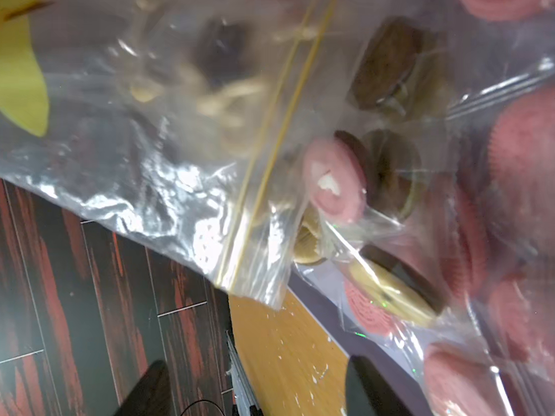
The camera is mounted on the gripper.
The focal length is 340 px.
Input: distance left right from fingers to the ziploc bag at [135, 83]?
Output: 36 millimeters to the left
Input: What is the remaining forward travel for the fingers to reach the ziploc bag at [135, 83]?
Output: 43 millimeters
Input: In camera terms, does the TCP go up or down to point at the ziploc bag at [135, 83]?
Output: up
